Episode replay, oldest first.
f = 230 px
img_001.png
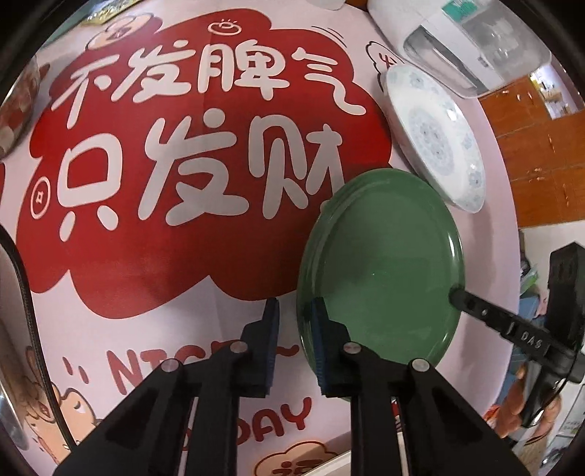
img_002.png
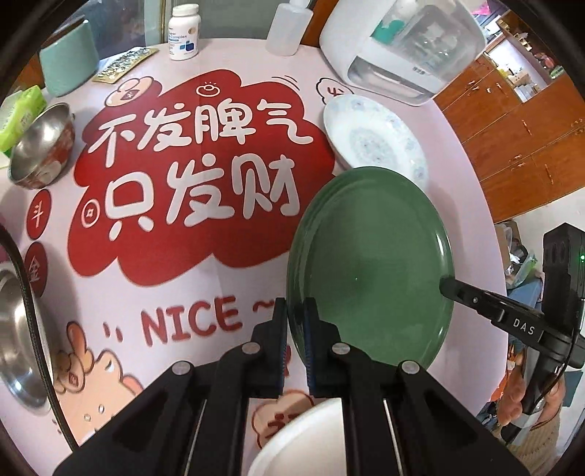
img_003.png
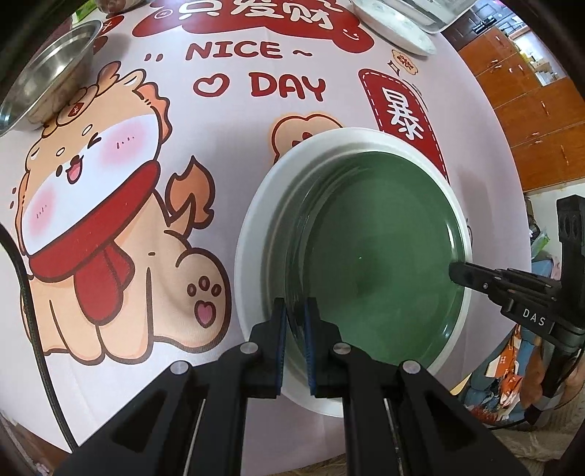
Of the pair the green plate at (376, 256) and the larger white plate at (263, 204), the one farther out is the green plate.
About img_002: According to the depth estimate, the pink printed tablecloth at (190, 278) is 18 centimeters from the camera.
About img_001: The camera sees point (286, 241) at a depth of 14 centimeters.
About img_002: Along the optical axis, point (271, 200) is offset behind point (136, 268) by 6 centimeters.
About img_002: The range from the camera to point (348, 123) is 28 centimeters.
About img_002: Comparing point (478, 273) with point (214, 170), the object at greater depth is point (478, 273).
